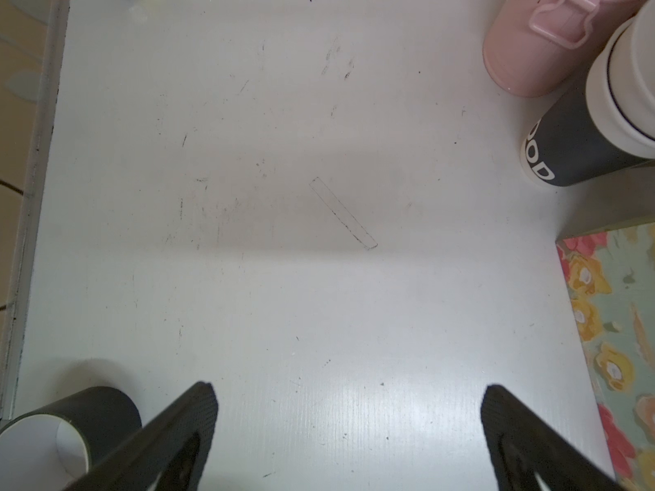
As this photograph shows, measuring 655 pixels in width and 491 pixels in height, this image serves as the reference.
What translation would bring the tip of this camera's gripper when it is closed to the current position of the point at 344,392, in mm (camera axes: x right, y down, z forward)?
(10, 79, 162)

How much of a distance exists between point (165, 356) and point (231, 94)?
0.849ft

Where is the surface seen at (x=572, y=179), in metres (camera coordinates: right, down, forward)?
(0.218, -0.055, 0.226)

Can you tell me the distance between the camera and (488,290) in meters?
0.25

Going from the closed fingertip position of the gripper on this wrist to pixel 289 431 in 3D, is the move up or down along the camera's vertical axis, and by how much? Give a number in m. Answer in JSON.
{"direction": "down", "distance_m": 0.112}

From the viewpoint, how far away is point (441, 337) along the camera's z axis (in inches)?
9.94

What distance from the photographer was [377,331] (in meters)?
0.26

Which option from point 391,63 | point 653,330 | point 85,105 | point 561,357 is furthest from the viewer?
point 85,105

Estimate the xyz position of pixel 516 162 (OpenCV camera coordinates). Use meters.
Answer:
(0.192, -0.078, 0.262)

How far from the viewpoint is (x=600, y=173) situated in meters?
0.20

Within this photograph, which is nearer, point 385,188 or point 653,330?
point 653,330

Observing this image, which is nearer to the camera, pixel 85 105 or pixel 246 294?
pixel 246 294

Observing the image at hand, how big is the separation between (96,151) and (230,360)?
0.25 m

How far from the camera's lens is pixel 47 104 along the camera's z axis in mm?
323

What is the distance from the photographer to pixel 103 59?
322mm

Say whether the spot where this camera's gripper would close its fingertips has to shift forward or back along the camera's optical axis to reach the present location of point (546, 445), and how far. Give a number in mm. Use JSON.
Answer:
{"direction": "back", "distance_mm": 33}

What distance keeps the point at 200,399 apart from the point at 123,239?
0.884ft

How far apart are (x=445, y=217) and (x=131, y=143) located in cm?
33.5

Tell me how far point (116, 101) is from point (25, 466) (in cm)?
33.2

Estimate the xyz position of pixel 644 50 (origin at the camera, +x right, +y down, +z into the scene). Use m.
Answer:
(0.182, -0.105, 0.142)

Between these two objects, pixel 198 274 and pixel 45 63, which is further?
pixel 45 63

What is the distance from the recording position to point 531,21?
0.20m

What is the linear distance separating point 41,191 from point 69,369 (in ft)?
0.57

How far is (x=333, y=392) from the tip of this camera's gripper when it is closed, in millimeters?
181

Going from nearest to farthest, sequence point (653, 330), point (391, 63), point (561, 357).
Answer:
point (653, 330), point (561, 357), point (391, 63)

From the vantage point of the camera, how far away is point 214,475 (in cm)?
26.2

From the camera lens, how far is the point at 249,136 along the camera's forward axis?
294 mm
